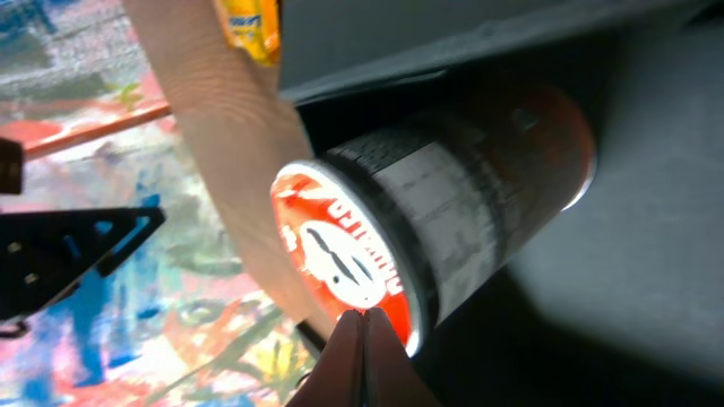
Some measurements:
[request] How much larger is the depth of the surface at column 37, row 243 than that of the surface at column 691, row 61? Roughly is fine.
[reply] 135 mm
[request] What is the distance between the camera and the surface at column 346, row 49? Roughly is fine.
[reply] 103 mm
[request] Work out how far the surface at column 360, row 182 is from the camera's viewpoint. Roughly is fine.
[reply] 98 mm
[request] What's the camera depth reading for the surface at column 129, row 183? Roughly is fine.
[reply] 1000 mm
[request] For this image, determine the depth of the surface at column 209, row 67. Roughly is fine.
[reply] 444 mm
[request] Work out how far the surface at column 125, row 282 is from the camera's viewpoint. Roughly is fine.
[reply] 1049 mm
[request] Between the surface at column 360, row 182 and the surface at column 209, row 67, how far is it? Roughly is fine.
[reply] 421 mm
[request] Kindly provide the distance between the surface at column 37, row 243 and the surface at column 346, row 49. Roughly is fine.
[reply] 258 mm
